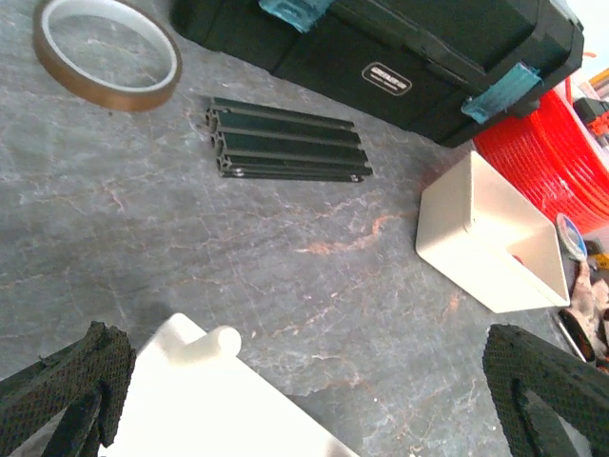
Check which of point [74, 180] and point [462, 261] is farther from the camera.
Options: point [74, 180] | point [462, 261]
point [462, 261]

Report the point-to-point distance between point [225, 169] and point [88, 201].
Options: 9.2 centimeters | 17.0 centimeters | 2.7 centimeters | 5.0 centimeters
9.2 centimeters

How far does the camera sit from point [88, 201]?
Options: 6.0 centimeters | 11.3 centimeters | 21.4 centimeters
21.4 centimeters

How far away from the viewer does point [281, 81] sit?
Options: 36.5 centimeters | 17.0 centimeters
36.5 centimeters

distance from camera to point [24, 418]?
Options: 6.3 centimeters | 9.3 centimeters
6.3 centimeters

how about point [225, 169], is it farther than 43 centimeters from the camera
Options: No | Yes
No

